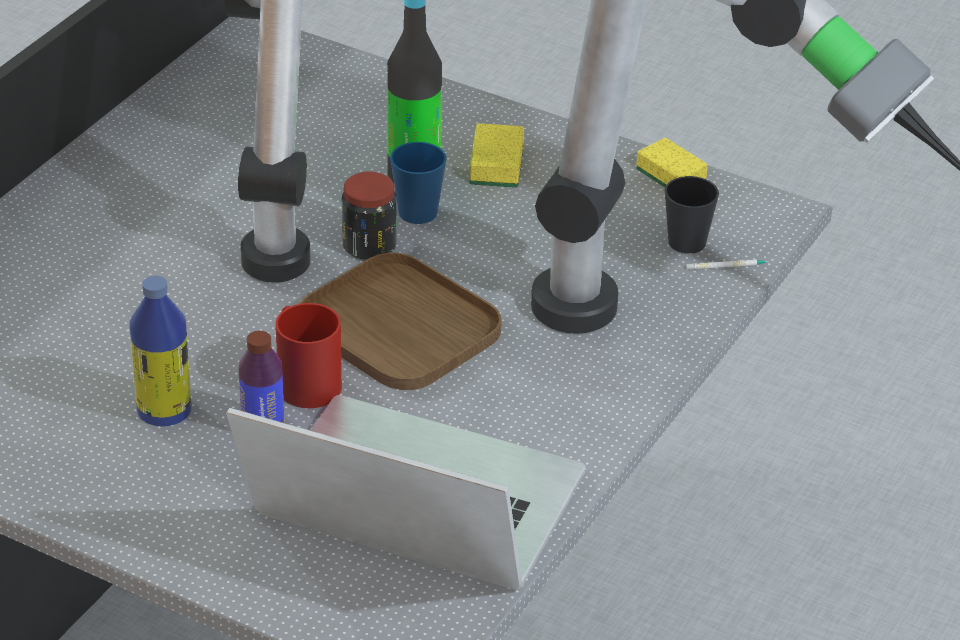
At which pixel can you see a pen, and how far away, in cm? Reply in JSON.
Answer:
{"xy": [724, 264], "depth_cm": 339.3}

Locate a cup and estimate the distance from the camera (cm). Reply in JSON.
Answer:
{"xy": [689, 212], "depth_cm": 336.5}

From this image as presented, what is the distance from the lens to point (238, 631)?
2.858 metres

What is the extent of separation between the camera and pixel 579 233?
317.9 centimetres

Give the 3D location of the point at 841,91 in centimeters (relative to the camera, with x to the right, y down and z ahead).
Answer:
(42.8, -27.1, 294.0)

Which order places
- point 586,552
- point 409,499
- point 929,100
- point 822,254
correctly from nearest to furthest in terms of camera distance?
point 409,499
point 586,552
point 822,254
point 929,100

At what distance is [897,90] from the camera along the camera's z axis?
2943mm

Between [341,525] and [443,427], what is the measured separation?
0.770 feet

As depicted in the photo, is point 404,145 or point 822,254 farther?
point 822,254

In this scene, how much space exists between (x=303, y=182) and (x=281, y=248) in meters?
0.097

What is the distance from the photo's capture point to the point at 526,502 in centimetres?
300.0

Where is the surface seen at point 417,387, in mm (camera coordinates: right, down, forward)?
(-80, 87, 3181)

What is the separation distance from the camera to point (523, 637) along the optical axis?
407.6 centimetres

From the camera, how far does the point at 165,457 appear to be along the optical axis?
3070mm

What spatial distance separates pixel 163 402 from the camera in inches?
121.69

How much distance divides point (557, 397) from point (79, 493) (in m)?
0.617

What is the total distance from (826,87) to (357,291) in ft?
7.540

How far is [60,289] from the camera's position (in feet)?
10.922

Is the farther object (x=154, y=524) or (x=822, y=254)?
(x=822, y=254)
